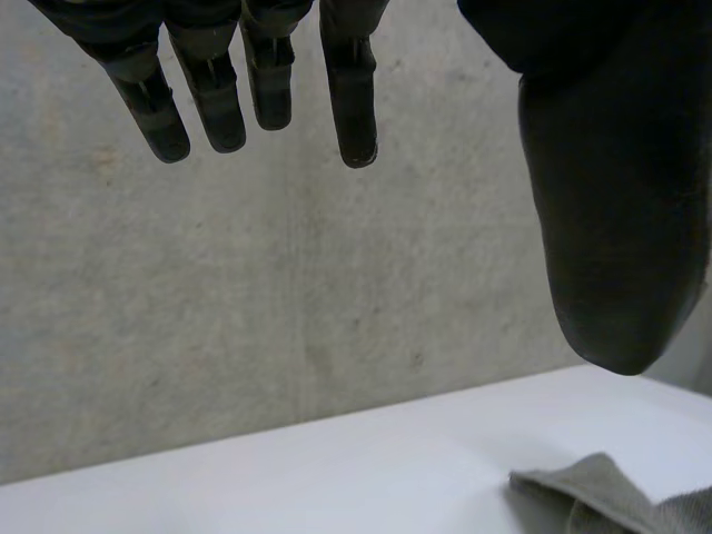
[request] Along the viewing direction, how far away is point (363, 506)?
[reply] 47.1 centimeters
[request] Estimate the distance from the camera to point (130, 117).
[reply] 56.3 centimeters
[request] Camera-to-point (7, 306) range?
[reply] 52.8 centimeters
[request] What's the depth of point (40, 127) in this frame?
[reply] 52.8 centimeters
